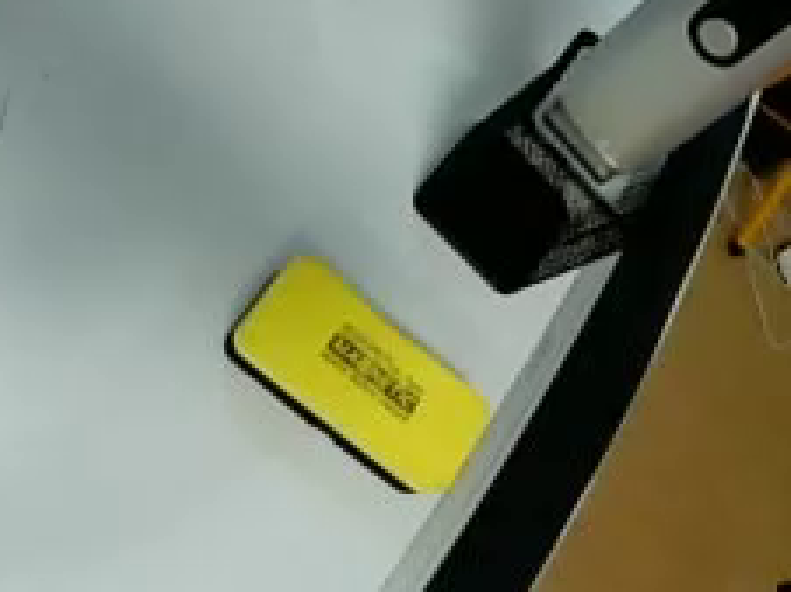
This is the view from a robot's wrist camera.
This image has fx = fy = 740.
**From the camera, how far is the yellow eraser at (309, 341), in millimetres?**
About 295 millimetres.

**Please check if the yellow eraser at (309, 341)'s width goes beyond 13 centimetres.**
No.

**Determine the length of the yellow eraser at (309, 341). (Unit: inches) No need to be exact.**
About 4 inches.

